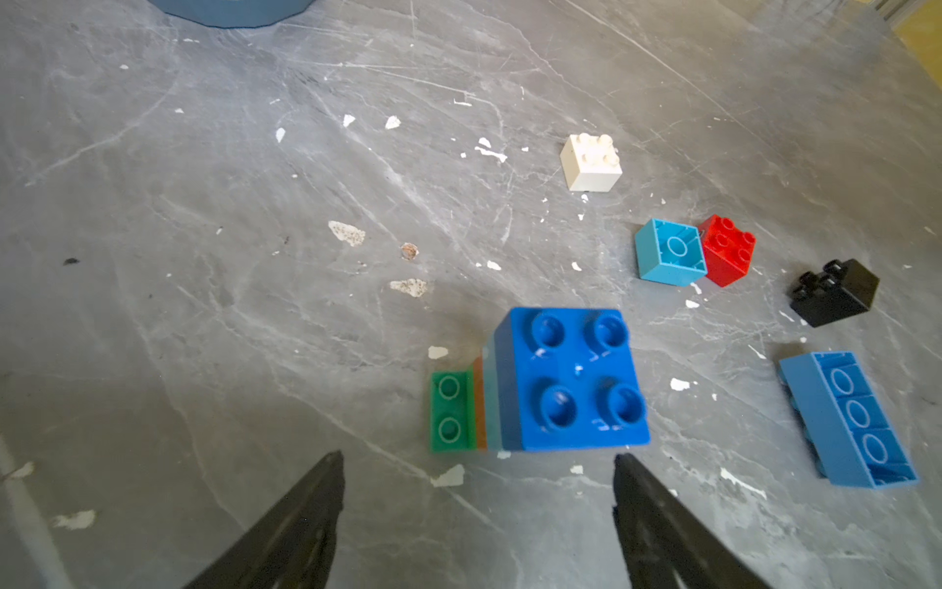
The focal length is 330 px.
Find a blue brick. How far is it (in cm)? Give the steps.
Pixel: (668, 246)
Opposite edges: (665, 283), (676, 223)
Apparent size = sqrt((676 - 665)^2 + (283 - 223)^2) = 61 px
Physical size ≈ 3.8 cm
Depth = focal length * physical size / apparent size = 330 * 3.8 / 61 = 20.6 cm
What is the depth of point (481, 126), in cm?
24.5
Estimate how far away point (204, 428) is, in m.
0.14
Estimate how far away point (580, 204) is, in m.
0.23
